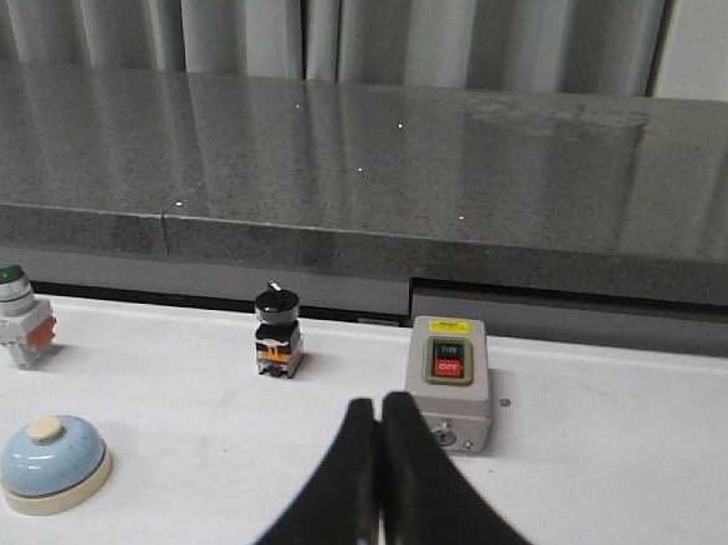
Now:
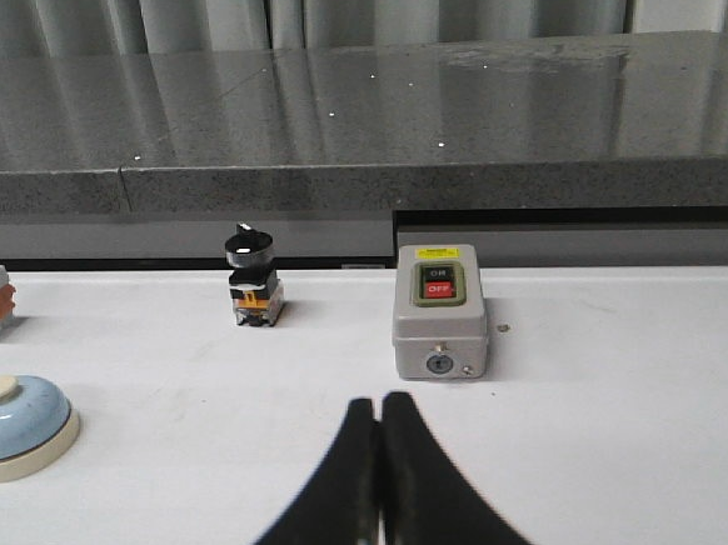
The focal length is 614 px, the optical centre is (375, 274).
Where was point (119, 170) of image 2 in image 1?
[162, 216]
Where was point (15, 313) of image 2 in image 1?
[54, 342]
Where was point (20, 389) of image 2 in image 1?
[63, 430]
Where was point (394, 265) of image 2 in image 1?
[408, 326]
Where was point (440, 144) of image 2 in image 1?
[460, 217]
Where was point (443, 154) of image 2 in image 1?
[462, 229]
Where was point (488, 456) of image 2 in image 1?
hidden
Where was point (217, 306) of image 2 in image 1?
[240, 352]
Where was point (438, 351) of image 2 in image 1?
[443, 427]
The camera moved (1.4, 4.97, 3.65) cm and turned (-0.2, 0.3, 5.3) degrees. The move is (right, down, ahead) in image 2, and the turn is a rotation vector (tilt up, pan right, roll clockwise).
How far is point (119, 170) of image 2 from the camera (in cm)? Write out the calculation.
In image 1: (162, 216)
Lens distortion: small
Corrected for the turn = (162, 216) rotated by (0.2, -0.3, -5.3) degrees = (154, 234)
Disparity in y = 234 - 170 = 64 px
Pixels from centre = 234 - 274 = -40 px
Depth = (focal length * move down - pixels from centre * move ahead) / disparity = (614 * 4.97 - (-40) * 3.65) / 64 = (3051.58 - (-146)) / 64 = 3197.58 / 64 = 50.0 cm
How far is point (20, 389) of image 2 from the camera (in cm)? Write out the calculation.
In image 1: (63, 430)
Lens distortion: small
Corrected for the turn = (63, 430) rotated by (0.2, -0.3, -5.3) degrees = (75, 456)
Disparity in y = 456 - 389 = 67 px
Pixels from centre = 456 - 274 = 182 px
Depth = (focal length * move down - pixels from centre * move ahead) / disparity = (614 * 4.97 - 182 * 3.65) / 67 = (3051.58 - 664.3) / 67 = 2387.28 / 67 = 35.6 cm
